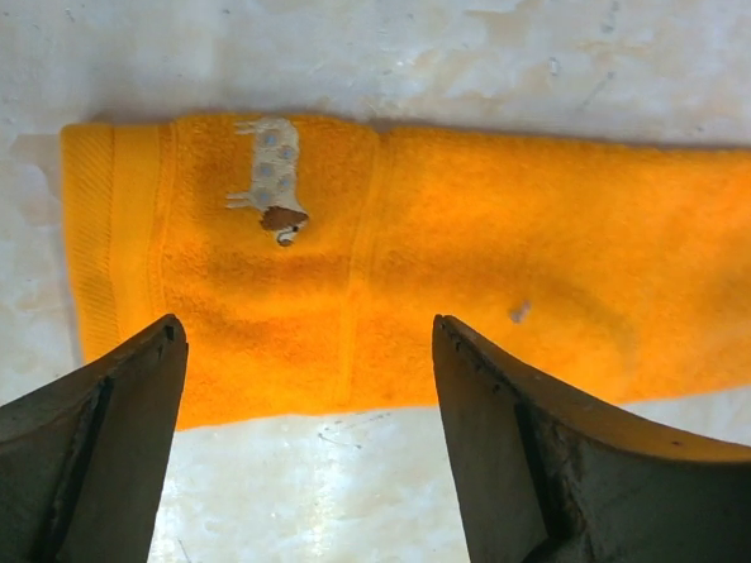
- State the distance between the gripper fingertips and the orange towel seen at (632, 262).
A) 16.1 cm B) 9.6 cm
- A) 16.1 cm
